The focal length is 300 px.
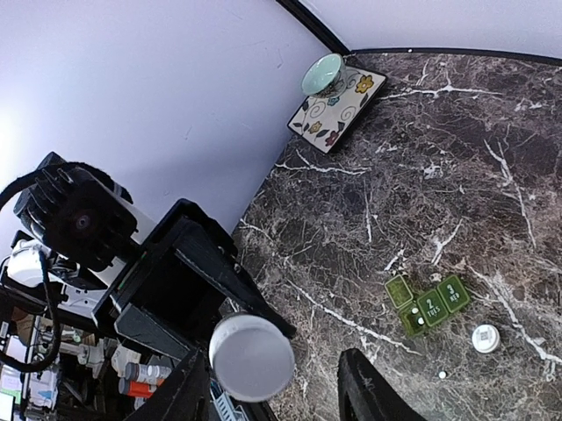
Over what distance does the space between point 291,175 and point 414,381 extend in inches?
18.86

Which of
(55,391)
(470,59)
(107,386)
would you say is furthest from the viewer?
(107,386)

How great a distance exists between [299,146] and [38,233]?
2.070ft

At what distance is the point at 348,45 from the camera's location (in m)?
0.703

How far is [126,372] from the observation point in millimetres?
667

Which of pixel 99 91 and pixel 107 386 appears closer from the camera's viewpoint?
pixel 99 91

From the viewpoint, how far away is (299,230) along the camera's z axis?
57.2cm

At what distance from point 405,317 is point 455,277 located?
0.079 metres

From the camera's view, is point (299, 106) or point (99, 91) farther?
point (299, 106)

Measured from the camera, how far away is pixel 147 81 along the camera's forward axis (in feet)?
1.913

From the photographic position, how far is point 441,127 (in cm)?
41.0

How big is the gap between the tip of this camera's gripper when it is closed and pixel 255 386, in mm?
12

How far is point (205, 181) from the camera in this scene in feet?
2.379

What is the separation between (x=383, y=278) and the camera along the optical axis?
39.6 cm

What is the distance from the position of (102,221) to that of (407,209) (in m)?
0.396

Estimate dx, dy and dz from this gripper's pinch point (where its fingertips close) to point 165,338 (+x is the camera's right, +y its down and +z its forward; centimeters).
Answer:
(-5.5, 1.2, 4.3)

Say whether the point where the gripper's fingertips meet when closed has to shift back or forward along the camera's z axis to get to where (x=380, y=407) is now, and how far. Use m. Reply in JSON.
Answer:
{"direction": "back", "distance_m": 0.035}

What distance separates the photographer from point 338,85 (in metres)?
0.582

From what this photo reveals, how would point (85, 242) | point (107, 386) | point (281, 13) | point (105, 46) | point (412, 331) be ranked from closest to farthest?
point (85, 242) < point (412, 331) < point (105, 46) < point (281, 13) < point (107, 386)

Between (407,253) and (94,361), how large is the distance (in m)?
1.401

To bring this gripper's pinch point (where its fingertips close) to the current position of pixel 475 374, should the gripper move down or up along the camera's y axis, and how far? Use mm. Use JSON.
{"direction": "down", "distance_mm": 128}

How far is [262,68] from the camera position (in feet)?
2.254

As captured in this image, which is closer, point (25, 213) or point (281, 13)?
point (25, 213)

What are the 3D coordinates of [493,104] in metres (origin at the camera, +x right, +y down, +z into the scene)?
(0.329, -0.159, 0.345)

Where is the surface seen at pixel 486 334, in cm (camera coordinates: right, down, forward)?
(20.6, 11.9, 22.3)

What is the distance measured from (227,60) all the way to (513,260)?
0.677 meters

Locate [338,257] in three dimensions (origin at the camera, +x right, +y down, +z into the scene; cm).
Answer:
(10.6, 7.4, 47.3)
